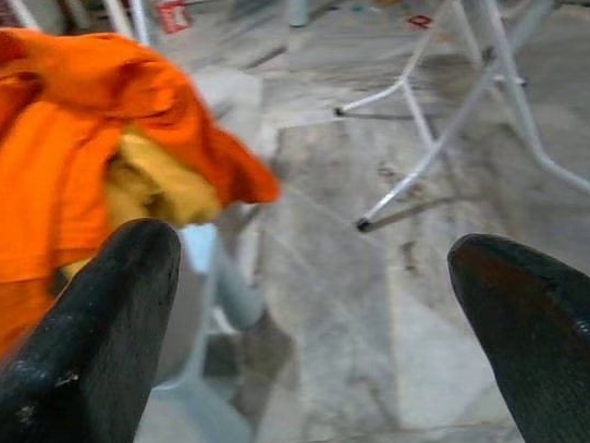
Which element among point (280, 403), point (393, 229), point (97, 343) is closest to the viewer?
point (97, 343)

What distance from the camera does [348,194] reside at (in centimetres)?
117.6

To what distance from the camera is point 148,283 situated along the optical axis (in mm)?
79

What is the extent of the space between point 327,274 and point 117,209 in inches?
28.07

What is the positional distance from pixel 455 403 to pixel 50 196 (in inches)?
29.44

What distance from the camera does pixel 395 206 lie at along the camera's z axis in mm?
1121

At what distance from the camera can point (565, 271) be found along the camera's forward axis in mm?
73

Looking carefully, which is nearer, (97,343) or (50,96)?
(97,343)

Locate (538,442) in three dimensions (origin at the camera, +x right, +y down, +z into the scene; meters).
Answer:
(0.040, 0.036, 0.072)

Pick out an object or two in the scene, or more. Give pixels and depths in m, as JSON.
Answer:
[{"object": "orange garment", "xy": [40, 147], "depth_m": 0.354}]

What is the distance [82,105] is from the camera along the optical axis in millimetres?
378

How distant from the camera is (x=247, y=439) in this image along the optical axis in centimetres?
77.0

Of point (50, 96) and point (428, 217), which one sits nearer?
point (50, 96)

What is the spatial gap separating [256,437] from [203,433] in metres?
0.133

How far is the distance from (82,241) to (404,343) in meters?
0.707

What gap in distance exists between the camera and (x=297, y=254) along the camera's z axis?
3.486 feet

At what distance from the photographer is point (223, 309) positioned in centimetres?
90.0

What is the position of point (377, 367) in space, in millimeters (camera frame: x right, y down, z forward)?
(160, 284, 852)
